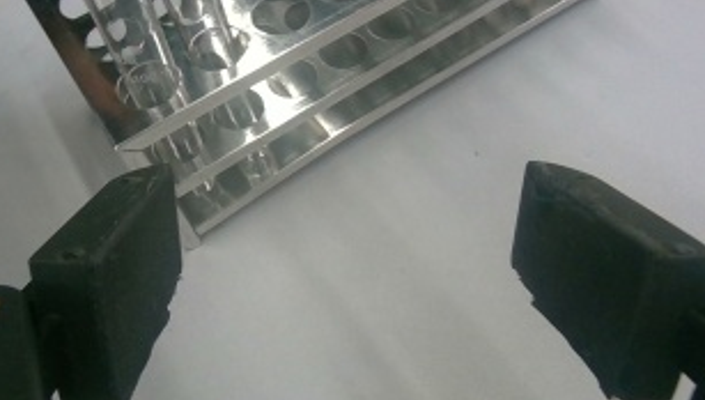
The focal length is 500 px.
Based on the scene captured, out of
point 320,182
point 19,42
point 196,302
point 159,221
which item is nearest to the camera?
point 159,221

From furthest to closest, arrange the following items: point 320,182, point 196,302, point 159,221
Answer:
point 320,182
point 196,302
point 159,221

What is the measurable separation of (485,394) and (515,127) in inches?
4.48

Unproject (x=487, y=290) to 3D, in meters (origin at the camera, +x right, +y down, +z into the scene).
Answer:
(0.049, 0.033, 0.188)

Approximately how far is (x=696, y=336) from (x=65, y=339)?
0.293ft

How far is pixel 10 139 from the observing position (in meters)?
0.222

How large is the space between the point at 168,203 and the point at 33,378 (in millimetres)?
44

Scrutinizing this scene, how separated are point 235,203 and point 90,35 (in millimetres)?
77

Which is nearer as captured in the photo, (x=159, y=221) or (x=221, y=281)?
(x=159, y=221)

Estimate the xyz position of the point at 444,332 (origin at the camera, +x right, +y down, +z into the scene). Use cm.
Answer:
(3.2, 4.7, 18.1)

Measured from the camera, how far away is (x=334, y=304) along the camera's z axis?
186mm

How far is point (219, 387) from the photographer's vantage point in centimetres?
17.1

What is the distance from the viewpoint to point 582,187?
0.302 feet

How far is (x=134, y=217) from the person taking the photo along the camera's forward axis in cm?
7.8

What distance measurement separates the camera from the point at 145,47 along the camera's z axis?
0.467 feet

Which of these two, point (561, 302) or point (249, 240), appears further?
point (249, 240)

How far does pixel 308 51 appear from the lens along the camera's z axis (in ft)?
0.508

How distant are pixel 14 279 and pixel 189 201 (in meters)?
0.080

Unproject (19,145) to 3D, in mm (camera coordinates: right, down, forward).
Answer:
(-156, -25, 220)

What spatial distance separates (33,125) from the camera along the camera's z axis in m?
0.226

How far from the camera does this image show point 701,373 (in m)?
0.073

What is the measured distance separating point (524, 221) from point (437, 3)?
12.8 cm

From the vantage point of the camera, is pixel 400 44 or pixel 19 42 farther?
pixel 19 42
